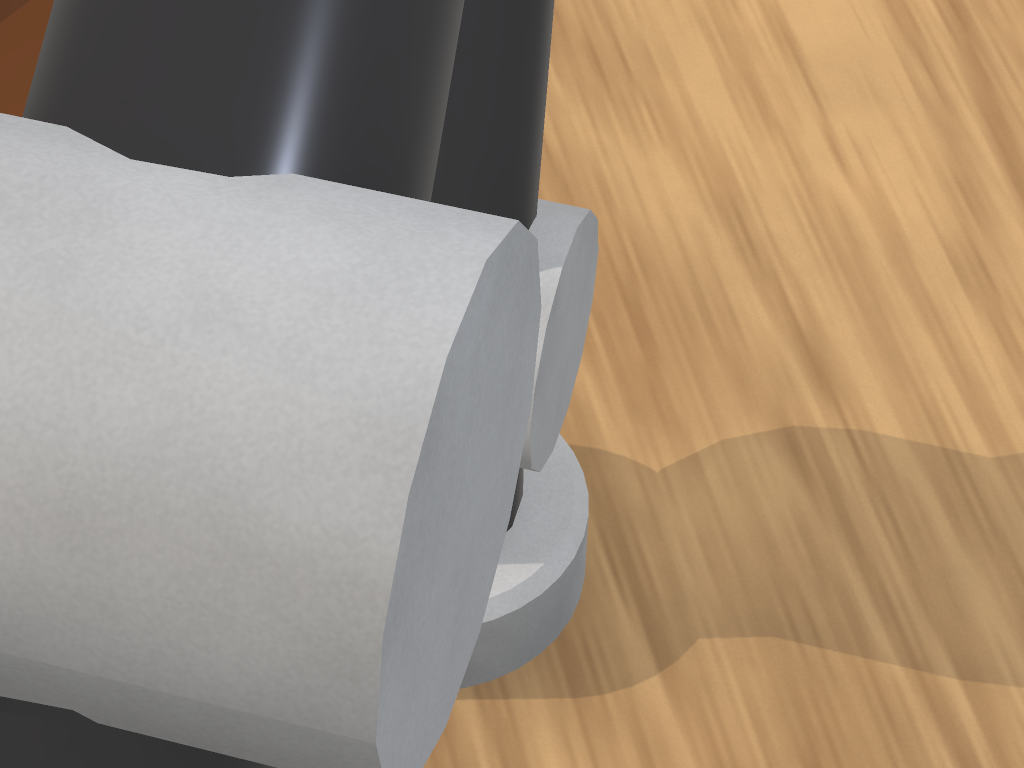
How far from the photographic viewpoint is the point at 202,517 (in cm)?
26.8

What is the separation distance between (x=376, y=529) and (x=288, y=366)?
0.02 m

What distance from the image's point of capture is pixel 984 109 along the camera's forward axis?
0.86m

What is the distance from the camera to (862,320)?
2.617 feet

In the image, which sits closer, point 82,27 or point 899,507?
point 82,27

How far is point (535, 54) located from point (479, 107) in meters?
0.02

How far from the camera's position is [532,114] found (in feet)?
1.97

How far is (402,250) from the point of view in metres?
0.28

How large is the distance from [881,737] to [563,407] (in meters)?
0.13

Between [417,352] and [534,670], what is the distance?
44.7 cm

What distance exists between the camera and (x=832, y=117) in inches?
33.83

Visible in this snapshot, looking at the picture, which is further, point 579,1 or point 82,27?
point 579,1

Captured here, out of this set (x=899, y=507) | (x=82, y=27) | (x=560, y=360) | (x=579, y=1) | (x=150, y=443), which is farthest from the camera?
(x=579, y=1)

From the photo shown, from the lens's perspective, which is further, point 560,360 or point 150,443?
point 560,360

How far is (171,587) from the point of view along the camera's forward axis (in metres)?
0.27

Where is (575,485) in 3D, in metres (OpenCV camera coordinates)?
(0.017, 0.028, 0.706)

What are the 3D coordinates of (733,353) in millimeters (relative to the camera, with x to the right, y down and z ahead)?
(67, -9, 787)

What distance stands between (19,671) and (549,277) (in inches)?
13.44

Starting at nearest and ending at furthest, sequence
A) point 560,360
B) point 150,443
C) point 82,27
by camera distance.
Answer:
point 150,443 → point 82,27 → point 560,360

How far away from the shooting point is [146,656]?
276mm

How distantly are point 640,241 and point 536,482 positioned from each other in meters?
0.14

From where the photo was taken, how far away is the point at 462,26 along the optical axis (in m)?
0.57

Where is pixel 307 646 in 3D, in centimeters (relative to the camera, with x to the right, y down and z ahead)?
(-2.1, 2.7, 26.9)
